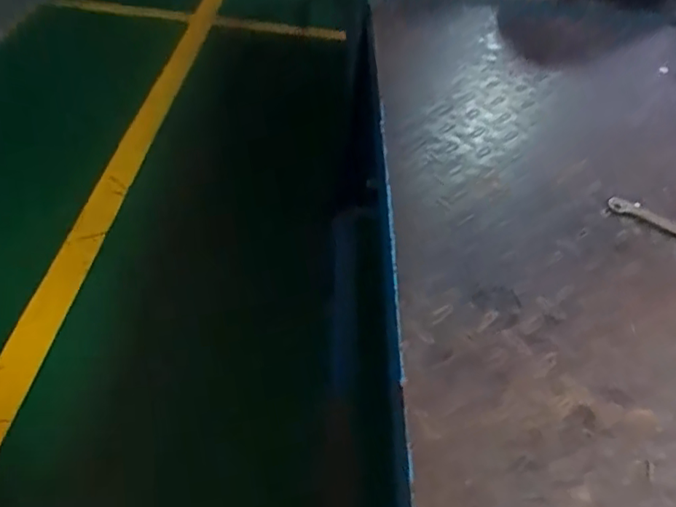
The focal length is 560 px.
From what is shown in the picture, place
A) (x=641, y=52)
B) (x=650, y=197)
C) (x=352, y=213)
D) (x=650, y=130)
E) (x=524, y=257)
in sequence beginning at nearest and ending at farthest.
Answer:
(x=524, y=257) → (x=650, y=197) → (x=650, y=130) → (x=641, y=52) → (x=352, y=213)

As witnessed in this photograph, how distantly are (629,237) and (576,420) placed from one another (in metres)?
0.240

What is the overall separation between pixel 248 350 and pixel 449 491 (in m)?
0.571

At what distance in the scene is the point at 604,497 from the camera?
1.217 feet

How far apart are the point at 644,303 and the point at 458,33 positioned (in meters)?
0.558

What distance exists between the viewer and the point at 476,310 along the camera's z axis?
470mm

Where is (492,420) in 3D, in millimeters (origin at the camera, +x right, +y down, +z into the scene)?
(109, 118, 400)

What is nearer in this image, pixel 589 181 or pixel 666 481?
pixel 666 481

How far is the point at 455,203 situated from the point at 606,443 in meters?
0.273

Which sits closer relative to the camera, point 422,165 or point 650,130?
point 422,165

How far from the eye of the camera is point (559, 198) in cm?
59.7

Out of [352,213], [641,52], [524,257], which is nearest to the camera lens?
[524,257]

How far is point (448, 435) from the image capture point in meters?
0.387

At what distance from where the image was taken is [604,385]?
43.3cm

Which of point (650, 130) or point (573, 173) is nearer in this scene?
point (573, 173)

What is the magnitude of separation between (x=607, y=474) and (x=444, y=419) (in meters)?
0.112

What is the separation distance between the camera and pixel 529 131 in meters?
0.705

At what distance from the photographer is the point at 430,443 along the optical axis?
380 mm

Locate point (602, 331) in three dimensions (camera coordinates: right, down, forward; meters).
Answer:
(0.219, 0.065, 0.473)

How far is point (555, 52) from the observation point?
2.884 ft

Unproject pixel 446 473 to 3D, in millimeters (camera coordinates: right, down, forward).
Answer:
(70, 143, 366)

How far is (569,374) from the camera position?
0.437 metres

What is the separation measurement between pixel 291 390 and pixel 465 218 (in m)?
0.534
